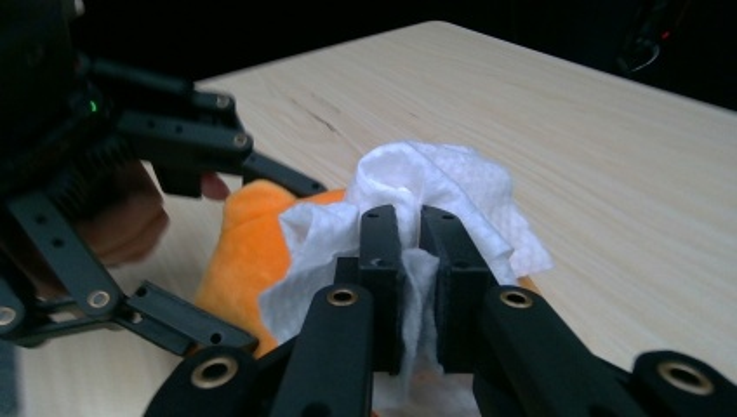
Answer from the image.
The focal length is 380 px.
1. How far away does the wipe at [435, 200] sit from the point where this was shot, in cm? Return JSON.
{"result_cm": 10.7}
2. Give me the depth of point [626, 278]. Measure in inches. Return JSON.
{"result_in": 9.2}
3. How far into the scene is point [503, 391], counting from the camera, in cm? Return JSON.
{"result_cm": 6.3}
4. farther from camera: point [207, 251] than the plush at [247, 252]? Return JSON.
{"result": true}
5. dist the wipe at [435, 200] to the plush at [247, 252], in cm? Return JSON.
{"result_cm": 6.0}
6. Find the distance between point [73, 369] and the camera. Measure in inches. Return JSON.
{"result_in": 7.7}
